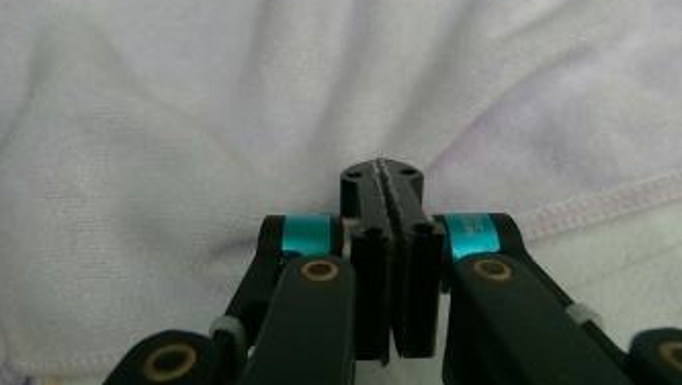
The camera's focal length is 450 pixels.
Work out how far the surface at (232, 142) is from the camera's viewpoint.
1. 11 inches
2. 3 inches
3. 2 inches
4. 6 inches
4
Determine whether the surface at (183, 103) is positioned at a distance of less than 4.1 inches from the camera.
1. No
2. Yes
1
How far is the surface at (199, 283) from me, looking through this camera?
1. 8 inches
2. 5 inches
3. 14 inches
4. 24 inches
2
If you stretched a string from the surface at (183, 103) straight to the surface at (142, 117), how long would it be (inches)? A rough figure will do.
1 inch
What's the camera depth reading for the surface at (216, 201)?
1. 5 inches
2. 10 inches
1
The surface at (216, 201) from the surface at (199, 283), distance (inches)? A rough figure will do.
1 inch
